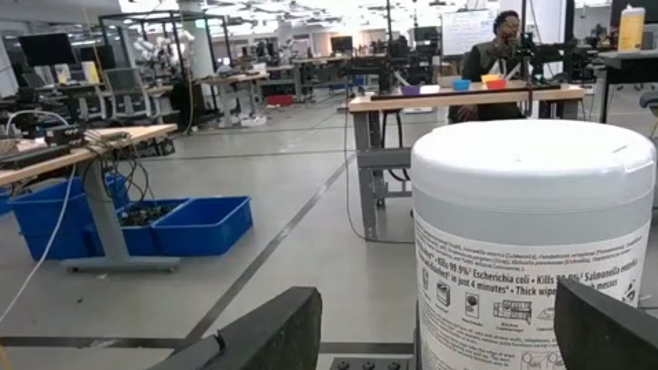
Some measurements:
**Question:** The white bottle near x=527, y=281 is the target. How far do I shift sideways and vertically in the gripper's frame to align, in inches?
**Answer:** right by 1.6 inches, then down by 1.1 inches

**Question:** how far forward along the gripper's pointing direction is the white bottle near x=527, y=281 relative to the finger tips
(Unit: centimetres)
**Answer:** 5.7 centimetres

